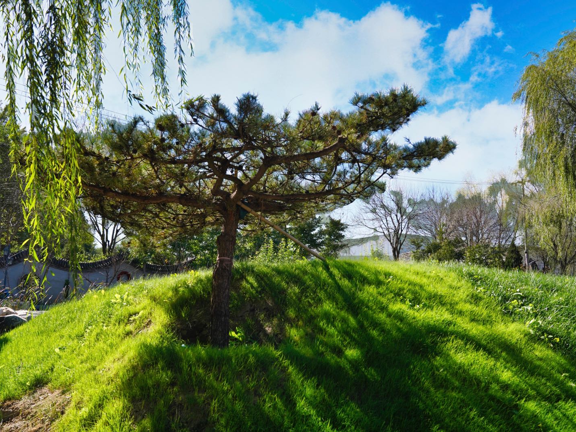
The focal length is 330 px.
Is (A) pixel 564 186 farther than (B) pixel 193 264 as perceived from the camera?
No

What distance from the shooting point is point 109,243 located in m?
12.1

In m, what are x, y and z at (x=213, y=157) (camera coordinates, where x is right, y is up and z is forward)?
(-0.94, 0.73, 4.07)

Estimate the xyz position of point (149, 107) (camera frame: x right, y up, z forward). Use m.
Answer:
(-1.02, 0.80, 2.38)

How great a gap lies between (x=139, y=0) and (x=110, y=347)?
3474 mm

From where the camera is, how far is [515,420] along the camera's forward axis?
2867mm

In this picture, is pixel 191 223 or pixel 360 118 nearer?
pixel 360 118

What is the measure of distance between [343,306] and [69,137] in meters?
3.56

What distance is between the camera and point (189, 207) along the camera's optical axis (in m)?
5.10

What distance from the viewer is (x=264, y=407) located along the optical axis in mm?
2534

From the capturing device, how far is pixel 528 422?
113 inches

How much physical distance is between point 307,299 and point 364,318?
85cm

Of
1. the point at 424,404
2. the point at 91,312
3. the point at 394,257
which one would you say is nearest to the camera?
the point at 424,404

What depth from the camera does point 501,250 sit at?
17.2m

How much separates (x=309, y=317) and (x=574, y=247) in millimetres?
18832

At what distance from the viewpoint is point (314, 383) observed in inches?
112

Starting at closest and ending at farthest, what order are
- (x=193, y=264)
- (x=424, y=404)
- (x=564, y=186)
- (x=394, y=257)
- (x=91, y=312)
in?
(x=424, y=404) < (x=91, y=312) < (x=564, y=186) < (x=193, y=264) < (x=394, y=257)

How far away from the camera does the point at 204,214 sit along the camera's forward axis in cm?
499

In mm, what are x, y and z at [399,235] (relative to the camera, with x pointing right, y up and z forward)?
(6427, -1145, 19160)

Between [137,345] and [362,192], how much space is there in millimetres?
3735

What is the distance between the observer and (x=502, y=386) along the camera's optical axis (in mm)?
3173

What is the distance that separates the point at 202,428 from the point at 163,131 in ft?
9.52

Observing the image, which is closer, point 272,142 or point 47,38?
point 47,38
